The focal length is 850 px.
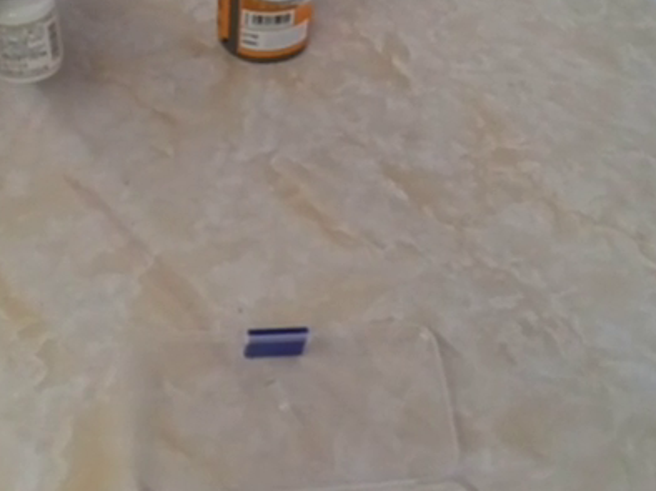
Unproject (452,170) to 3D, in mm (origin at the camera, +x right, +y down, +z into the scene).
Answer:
(64, -38, 435)

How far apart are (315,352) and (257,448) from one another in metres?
0.05

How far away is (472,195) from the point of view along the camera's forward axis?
1.402 ft

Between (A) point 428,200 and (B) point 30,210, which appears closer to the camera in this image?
(B) point 30,210

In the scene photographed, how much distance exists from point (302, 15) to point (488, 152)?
0.406 feet

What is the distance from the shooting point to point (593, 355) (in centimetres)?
37.9

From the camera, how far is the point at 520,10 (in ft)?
1.74

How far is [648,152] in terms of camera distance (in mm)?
465

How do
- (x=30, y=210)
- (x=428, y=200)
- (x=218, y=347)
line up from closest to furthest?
(x=218, y=347) → (x=30, y=210) → (x=428, y=200)

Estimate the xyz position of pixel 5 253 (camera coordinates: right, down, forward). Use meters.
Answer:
(-0.146, 0.004, 0.368)

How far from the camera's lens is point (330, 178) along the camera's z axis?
0.42m

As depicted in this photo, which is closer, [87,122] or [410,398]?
[410,398]

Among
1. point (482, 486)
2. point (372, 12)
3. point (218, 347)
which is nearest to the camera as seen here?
point (482, 486)

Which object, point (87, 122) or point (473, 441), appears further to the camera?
point (87, 122)

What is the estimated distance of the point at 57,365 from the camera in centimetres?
33.9

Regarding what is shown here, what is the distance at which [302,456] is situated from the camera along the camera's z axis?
1.085 ft

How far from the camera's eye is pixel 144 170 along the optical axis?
0.41 metres

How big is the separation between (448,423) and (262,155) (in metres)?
0.16

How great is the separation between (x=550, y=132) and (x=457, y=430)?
7.61 inches

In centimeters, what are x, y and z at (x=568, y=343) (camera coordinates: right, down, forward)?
(10.9, 4.5, 38.1)

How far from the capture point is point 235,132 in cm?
43.2

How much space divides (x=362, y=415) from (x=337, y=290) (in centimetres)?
6.2

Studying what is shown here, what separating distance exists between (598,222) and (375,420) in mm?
167
